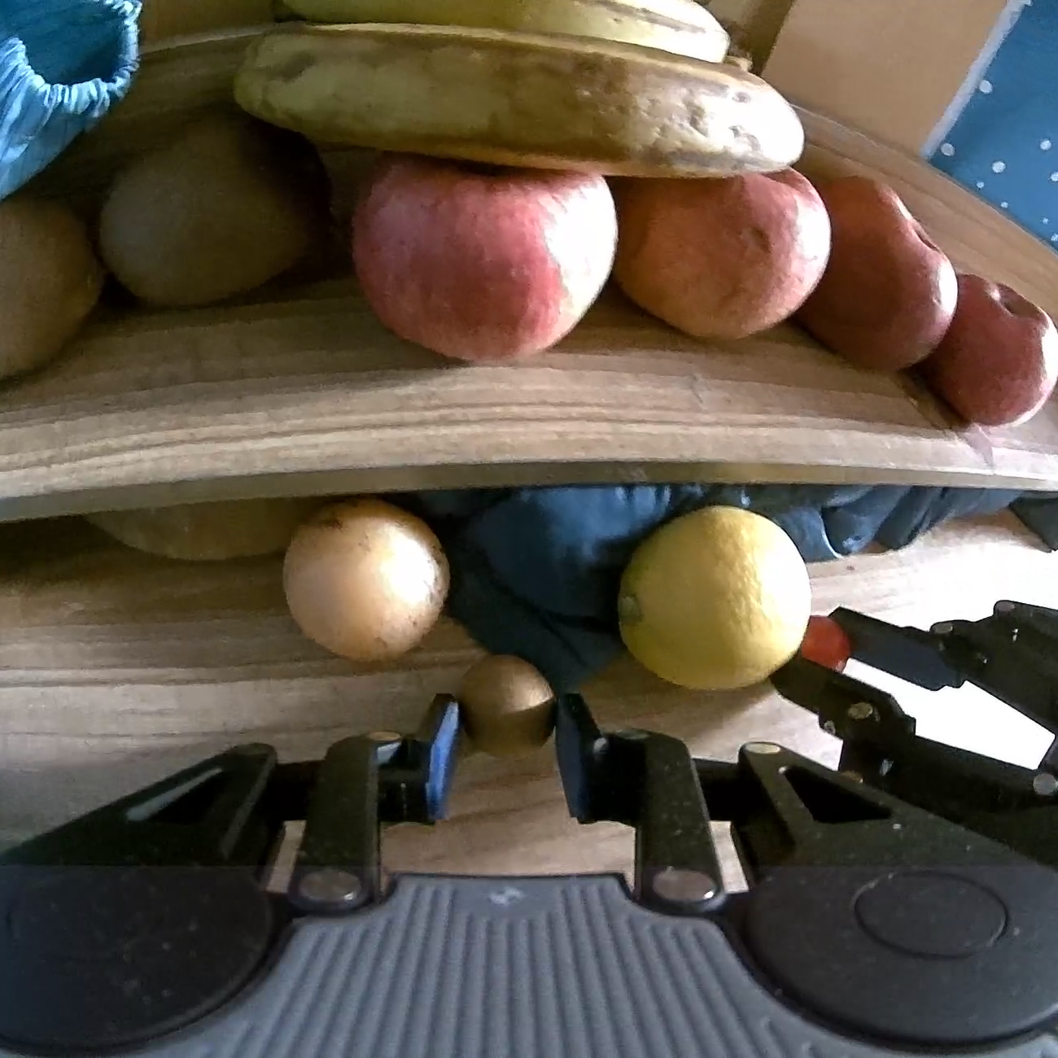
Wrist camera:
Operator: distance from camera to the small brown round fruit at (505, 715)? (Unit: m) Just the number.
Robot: 0.136
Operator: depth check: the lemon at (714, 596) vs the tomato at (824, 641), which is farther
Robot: tomato
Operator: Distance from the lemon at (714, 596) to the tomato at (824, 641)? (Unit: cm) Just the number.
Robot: 6.4
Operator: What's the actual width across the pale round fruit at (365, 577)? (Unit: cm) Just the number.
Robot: 4.5
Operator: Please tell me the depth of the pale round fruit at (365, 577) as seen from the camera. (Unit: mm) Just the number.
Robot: 152
